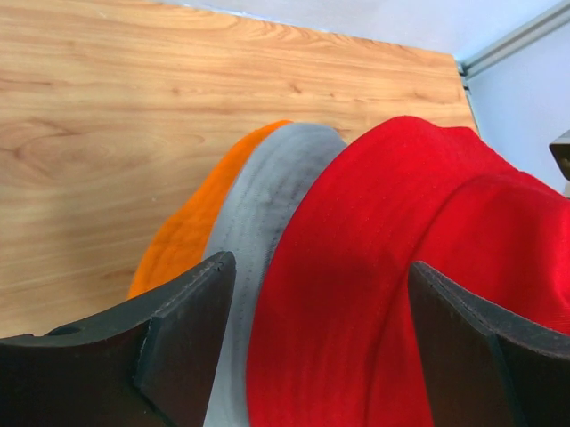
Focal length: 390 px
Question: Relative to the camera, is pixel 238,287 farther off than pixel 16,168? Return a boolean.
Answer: False

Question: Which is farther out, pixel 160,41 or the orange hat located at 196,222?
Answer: Pixel 160,41

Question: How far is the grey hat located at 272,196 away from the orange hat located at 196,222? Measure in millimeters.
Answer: About 41 mm

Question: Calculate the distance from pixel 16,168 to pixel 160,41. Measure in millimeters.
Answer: About 180 mm

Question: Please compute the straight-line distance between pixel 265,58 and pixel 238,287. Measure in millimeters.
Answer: About 352 mm

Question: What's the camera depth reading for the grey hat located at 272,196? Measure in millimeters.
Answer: About 201 mm

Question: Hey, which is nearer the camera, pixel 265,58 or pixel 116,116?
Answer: Pixel 116,116

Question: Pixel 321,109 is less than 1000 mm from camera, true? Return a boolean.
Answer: True

